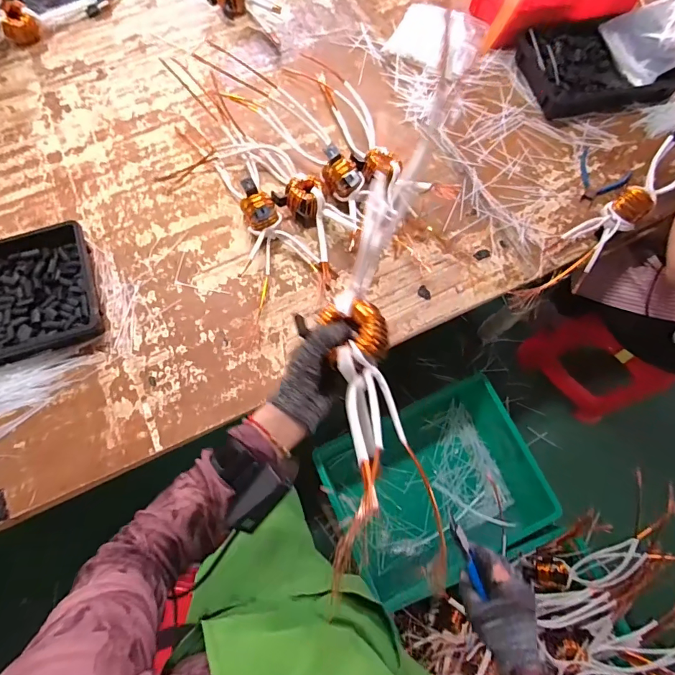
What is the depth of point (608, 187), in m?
0.96
